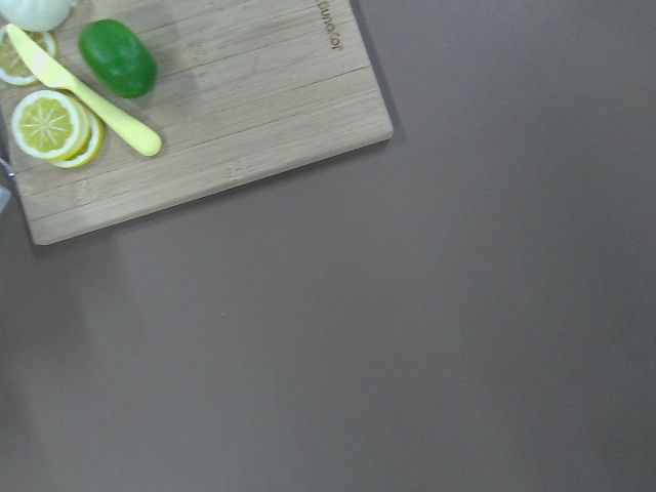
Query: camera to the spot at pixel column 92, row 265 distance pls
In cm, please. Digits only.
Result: 42.2
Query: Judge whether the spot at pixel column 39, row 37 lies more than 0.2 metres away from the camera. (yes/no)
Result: Yes.
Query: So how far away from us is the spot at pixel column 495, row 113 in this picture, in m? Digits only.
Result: 0.433
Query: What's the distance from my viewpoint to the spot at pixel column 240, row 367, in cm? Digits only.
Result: 41.8
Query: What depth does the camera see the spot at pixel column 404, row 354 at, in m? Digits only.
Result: 0.419
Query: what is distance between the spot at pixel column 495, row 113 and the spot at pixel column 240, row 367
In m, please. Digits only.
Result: 0.323
